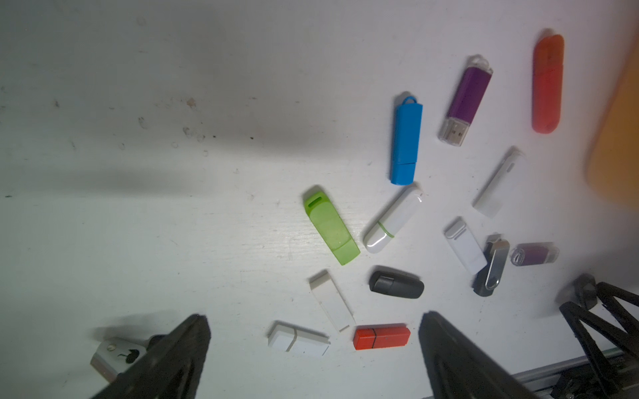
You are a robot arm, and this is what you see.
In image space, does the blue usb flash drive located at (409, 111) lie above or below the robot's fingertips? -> above
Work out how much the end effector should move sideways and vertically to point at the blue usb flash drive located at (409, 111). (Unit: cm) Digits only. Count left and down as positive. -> (-5.9, -6.9)
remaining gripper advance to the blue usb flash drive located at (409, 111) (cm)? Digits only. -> 8.9
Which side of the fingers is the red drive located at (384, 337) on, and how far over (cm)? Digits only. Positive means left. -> -6.3
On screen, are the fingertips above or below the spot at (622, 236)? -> below
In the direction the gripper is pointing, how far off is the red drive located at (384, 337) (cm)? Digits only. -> 6.9
